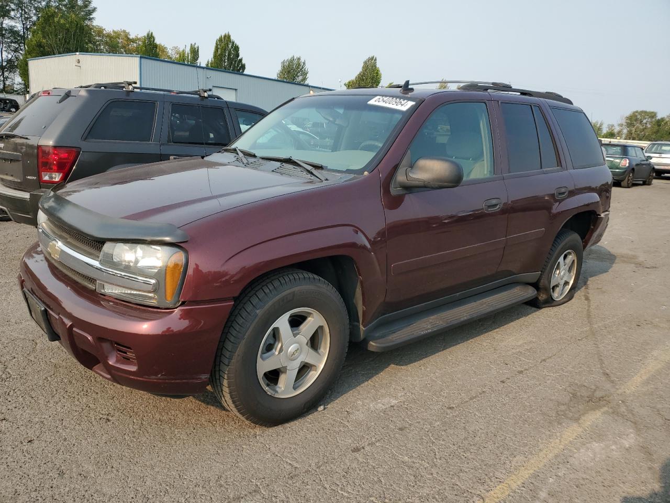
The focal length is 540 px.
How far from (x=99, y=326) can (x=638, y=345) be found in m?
4.07

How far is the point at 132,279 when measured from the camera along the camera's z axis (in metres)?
2.52

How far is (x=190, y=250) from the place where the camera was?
2.47m

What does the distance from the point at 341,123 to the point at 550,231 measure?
2.10 m

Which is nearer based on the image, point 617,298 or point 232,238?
point 232,238

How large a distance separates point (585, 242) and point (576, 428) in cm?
284

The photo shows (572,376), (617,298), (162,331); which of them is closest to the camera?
(162,331)

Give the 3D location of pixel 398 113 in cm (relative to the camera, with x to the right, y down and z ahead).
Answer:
(42, -91, 361)

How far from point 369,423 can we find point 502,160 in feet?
7.37

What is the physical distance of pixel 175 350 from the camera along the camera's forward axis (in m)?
2.49

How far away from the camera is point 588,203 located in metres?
5.05

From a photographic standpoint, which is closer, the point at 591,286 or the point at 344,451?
the point at 344,451

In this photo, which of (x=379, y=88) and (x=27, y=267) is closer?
(x=27, y=267)

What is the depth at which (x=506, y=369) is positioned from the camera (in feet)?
12.5

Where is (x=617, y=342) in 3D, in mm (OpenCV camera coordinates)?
(2322, 745, 4465)

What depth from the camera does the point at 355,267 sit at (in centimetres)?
312

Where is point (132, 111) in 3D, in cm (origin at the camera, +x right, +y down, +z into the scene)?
(-236, -163, 634)

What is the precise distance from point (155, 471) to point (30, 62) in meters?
41.5

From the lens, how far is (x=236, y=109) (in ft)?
24.5

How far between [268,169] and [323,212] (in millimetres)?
739

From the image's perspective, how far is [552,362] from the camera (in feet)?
13.1

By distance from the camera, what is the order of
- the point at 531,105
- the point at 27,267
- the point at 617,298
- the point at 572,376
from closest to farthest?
the point at 27,267
the point at 572,376
the point at 531,105
the point at 617,298

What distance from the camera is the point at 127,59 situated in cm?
2823
